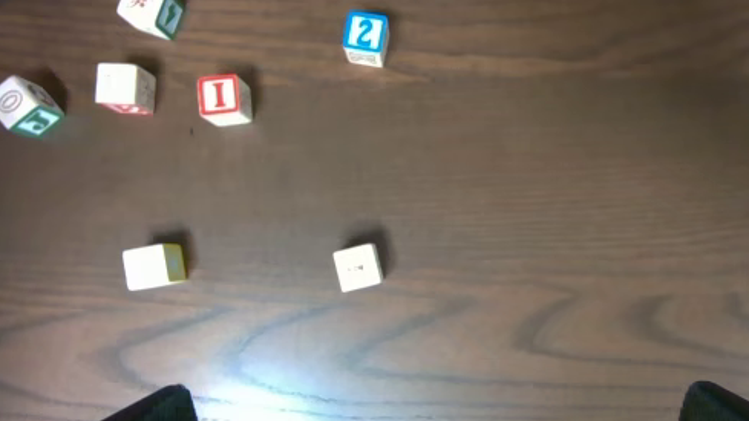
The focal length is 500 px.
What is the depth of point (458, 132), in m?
0.40
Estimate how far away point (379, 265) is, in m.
0.39
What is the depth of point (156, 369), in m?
0.40
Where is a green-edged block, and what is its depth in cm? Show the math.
Pixel: (45, 117)
Endpoints: (23, 134), (52, 109)
Size in pixels = √((52 − 23)² + (134 − 109)²) = 38 px
Actual size ≈ 2.9 cm
Depth = focal length × actual size ÷ size in pixels = 500 × 2.9 ÷ 38 = 38.2 cm
